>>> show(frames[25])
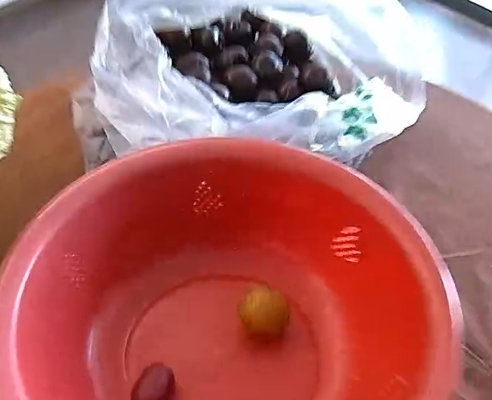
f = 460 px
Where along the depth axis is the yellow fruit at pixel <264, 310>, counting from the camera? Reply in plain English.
The camera sees the yellow fruit at pixel <264, 310> at a depth of 0.21 meters.
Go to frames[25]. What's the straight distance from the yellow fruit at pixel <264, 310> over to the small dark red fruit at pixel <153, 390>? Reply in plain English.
As the crow flies, the yellow fruit at pixel <264, 310> to the small dark red fruit at pixel <153, 390> is 0.06 meters.
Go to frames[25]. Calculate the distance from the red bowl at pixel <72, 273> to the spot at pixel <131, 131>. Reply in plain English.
From the red bowl at pixel <72, 273> to the spot at pixel <131, 131> it is 0.09 meters.
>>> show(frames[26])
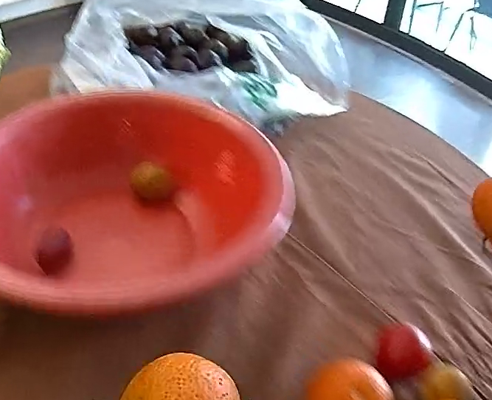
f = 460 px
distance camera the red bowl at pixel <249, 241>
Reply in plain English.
Relative to the camera, the red bowl at pixel <249, 241> sits at a depth of 0.21 meters.
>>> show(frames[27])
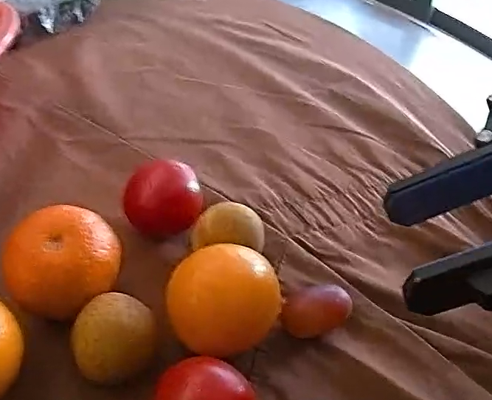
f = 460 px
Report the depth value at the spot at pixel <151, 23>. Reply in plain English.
The estimated depth of the spot at pixel <151, 23> from the camera is 0.34 meters.
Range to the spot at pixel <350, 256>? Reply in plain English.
The camera depth at the spot at pixel <350, 256> is 0.19 meters.
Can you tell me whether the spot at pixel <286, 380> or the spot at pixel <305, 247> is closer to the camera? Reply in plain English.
In this photo, of the spot at pixel <286, 380> and the spot at pixel <305, 247>, the one closer to the camera is the spot at pixel <286, 380>.
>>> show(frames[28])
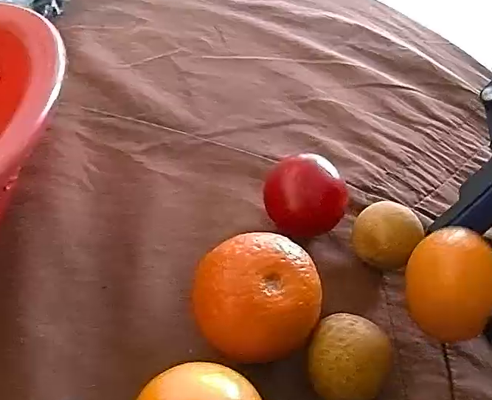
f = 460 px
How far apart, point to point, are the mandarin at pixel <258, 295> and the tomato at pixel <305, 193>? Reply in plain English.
The direct distance between the mandarin at pixel <258, 295> and the tomato at pixel <305, 193> works out to 0.05 meters.
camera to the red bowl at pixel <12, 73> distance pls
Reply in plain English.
The red bowl at pixel <12, 73> has a depth from the camera of 0.18 meters.
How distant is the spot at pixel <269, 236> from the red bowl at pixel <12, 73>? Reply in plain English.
As the crow flies, the red bowl at pixel <12, 73> to the spot at pixel <269, 236> is 0.13 meters.
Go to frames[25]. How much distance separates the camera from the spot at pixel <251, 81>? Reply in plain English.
The z-distance from the camera to the spot at pixel <251, 81> is 0.34 meters.
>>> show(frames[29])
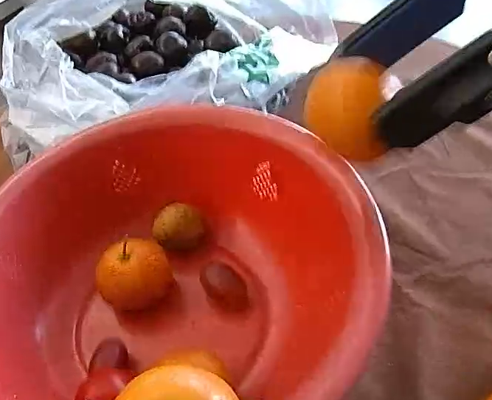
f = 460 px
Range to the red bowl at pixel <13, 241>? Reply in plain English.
The z-distance from the camera to the red bowl at pixel <13, 241> is 0.21 meters.
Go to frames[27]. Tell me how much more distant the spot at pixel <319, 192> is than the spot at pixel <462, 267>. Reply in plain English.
From the camera, the spot at pixel <319, 192> is more distant than the spot at pixel <462, 267> by 0.09 meters.
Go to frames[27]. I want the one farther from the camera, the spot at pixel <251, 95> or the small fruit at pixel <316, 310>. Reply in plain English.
Of the spot at pixel <251, 95> and the small fruit at pixel <316, 310>, the camera is farther from the spot at pixel <251, 95>.
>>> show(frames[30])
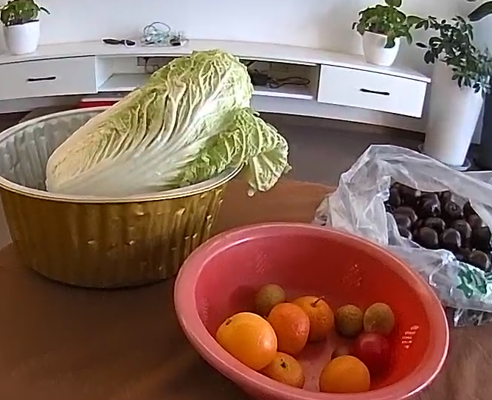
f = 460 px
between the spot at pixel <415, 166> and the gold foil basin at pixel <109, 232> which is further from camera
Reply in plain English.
Comparing how far the spot at pixel <415, 166> and the gold foil basin at pixel <109, 232> are from the camera, the farther is the spot at pixel <415, 166>.
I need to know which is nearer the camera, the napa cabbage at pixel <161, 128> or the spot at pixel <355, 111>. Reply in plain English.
Weighing the napa cabbage at pixel <161, 128> against the spot at pixel <355, 111> for camera distance, the nearer is the napa cabbage at pixel <161, 128>.
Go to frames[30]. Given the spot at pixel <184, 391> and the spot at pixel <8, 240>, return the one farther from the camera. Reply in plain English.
Ranking the spot at pixel <184, 391> and the spot at pixel <8, 240> by depth, the farther comes out as the spot at pixel <8, 240>.
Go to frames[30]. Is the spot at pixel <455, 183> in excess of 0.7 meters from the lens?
Nope
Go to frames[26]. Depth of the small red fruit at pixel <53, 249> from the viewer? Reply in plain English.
The distance between the lens and the small red fruit at pixel <53, 249> is 0.25 meters.
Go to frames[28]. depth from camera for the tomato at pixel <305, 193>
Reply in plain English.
From where the picture was taken, the tomato at pixel <305, 193> is about 0.16 meters away.
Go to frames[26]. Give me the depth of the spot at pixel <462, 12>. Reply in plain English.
Relative to the camera, the spot at pixel <462, 12> sits at a depth of 2.15 meters.
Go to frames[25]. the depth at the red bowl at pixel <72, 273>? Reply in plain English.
The camera is separated from the red bowl at pixel <72, 273> by 0.20 meters.
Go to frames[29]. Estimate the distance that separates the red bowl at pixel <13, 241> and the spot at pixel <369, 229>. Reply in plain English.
The distance from the red bowl at pixel <13, 241> to the spot at pixel <369, 229> is 0.17 meters.
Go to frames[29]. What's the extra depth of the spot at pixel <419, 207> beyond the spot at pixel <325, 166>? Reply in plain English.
The depth offset of the spot at pixel <419, 207> relative to the spot at pixel <325, 166> is 0.05 meters.
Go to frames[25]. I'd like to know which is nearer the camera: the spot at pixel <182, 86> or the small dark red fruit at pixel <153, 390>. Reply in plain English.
Of the small dark red fruit at pixel <153, 390> and the spot at pixel <182, 86>, the one nearer the lens is the small dark red fruit at pixel <153, 390>.
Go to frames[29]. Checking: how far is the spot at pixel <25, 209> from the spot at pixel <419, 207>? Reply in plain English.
The distance separating the spot at pixel <25, 209> and the spot at pixel <419, 207> is roughly 0.22 meters.
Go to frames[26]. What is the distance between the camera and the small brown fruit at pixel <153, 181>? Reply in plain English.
The small brown fruit at pixel <153, 181> is at a depth of 0.30 meters.
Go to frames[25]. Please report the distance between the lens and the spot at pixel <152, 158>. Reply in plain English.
The spot at pixel <152, 158> lies at roughly 0.23 meters from the camera.
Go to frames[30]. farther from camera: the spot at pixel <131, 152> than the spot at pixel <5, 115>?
Nope
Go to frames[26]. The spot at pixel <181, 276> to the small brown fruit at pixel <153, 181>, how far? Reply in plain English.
The Euclidean distance from the spot at pixel <181, 276> to the small brown fruit at pixel <153, 181> measures 0.13 meters.
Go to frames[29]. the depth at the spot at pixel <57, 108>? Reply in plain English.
The spot at pixel <57, 108> appears at a camera distance of 0.26 meters.
